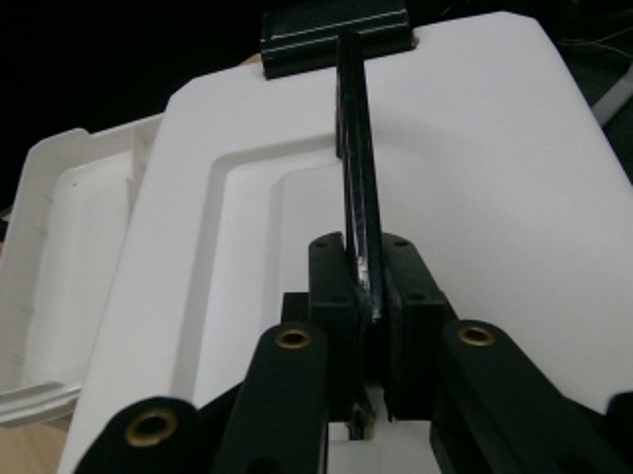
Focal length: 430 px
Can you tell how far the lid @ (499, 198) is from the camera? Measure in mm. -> Looks like 163 mm.
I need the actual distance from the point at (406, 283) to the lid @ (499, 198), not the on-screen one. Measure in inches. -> Somewhere around 4.0 in.
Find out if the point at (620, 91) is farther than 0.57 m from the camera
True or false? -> true
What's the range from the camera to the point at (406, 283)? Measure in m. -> I'd estimate 0.079 m.
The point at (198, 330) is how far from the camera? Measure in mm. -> Its depth is about 165 mm.
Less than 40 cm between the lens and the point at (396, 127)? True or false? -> true
